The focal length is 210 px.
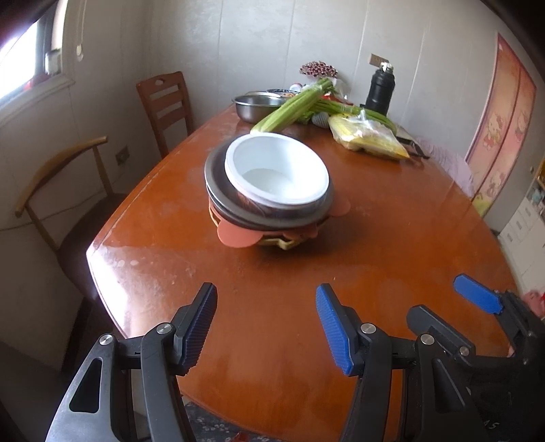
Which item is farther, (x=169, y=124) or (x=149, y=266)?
(x=169, y=124)

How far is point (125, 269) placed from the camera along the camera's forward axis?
0.641 ft

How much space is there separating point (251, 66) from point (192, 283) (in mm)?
1218

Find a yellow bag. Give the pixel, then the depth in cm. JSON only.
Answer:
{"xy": [368, 136], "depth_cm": 43.1}

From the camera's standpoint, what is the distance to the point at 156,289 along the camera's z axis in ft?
0.610

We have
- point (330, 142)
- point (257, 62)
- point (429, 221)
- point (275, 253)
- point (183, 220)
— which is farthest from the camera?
point (257, 62)

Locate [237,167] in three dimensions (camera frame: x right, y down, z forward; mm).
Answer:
(-33, -69, 211)

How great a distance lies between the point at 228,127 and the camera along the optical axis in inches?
19.59

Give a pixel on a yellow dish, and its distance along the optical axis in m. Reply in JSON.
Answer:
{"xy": [279, 242], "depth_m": 0.209}

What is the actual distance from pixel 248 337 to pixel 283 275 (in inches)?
2.94

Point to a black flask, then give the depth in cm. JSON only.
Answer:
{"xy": [380, 90], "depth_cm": 60.1}

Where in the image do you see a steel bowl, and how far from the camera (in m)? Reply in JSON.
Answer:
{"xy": [255, 107], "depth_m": 0.475}

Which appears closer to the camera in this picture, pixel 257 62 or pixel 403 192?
pixel 403 192

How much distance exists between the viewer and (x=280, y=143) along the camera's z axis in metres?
0.233

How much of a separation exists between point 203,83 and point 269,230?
4.112ft

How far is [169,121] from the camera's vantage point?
93.1 cm

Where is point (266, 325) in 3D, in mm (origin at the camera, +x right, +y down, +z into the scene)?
(-2, 83, 176)

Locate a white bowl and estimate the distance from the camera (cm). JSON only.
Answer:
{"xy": [278, 172], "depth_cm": 26.5}

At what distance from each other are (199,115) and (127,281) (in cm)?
128.2

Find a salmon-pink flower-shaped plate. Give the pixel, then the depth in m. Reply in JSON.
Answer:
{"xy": [235, 236], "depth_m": 0.203}

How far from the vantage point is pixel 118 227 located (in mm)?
235

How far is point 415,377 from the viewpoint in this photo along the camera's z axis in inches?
1.93

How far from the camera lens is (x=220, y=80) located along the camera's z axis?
0.974 meters
